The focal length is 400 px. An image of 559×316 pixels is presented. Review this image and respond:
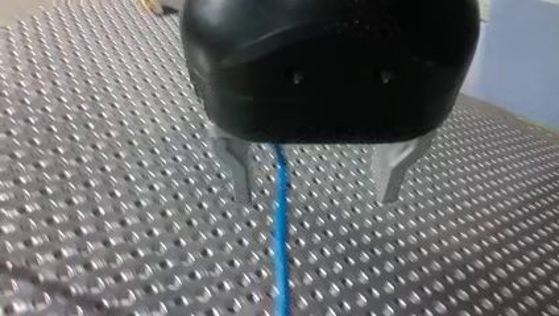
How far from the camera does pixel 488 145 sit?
51.6 cm

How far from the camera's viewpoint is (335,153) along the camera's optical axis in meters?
0.41

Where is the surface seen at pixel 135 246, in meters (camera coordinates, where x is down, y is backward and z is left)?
(0.051, -0.268, 0.099)

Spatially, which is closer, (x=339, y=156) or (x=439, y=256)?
(x=439, y=256)

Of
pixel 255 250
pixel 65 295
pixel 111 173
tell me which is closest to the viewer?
pixel 65 295

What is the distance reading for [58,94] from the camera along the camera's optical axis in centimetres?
36.8

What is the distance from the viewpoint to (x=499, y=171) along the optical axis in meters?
0.47

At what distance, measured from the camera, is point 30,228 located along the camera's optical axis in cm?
26.0

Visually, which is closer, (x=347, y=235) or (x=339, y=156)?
(x=347, y=235)

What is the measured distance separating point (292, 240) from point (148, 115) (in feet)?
0.61

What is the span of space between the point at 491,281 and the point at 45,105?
0.41 m

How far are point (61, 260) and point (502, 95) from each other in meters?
0.94

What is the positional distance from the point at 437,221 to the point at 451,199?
0.153 feet

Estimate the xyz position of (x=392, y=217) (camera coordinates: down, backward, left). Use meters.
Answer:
(0.043, -0.361, -0.097)

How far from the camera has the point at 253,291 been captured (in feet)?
0.87

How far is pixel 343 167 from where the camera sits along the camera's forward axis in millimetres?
398

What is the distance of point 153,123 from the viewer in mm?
373
